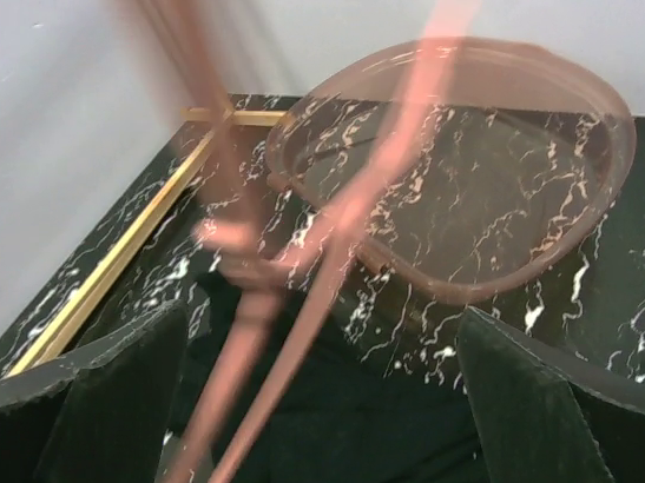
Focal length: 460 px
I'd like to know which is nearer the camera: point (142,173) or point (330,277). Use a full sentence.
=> Of point (142,173) and point (330,277), the camera is closer to point (330,277).
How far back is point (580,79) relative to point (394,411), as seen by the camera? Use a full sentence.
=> Behind point (394,411), at a greater camera distance, sits point (580,79), by 0.125 m.
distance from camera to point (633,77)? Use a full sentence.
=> Point (633,77) sits 0.595 m from the camera.
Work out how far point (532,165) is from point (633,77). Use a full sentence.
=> Measured point to point, point (532,165) and point (633,77) are 0.165 m apart.
